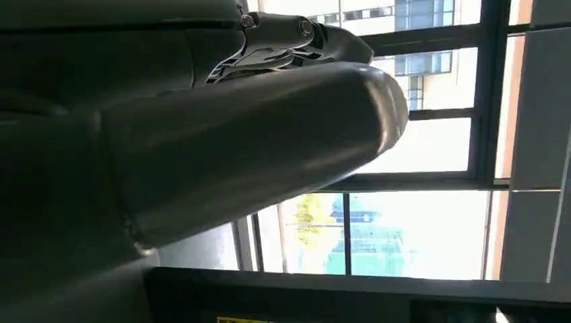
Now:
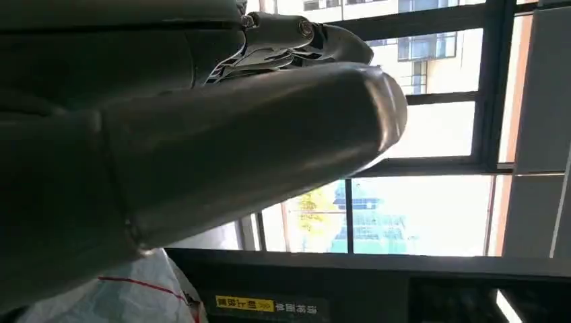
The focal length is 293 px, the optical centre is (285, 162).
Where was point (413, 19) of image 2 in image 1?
[409, 38]
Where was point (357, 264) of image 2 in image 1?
[357, 287]
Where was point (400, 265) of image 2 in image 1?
[400, 288]
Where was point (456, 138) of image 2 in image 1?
[452, 154]
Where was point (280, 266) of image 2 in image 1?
[281, 288]
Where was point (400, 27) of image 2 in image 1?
[397, 45]
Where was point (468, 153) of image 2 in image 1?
[465, 169]
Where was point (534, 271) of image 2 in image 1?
[532, 296]
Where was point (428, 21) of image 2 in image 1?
[424, 39]
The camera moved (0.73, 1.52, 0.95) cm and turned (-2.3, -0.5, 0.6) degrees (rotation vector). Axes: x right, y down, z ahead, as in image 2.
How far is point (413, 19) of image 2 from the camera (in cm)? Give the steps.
Same point in image 1: (409, 38)
Lens distortion: small
Without the rotation = (409, 38) rotated by (2.3, 0.5, -0.6) degrees = (413, 22)
Parallax in y = 22 − 19 = 3 px, too small to triangulate
Estimated depth ≈ 228.9 cm
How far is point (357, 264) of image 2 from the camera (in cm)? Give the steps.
Same point in image 1: (357, 287)
Lens distortion: small
Without the rotation = (357, 287) rotated by (2.3, 0.5, -0.6) degrees = (360, 273)
Parallax in y = 273 − 264 = 9 px, too small to triangulate
Estimated depth ≈ 38.4 cm
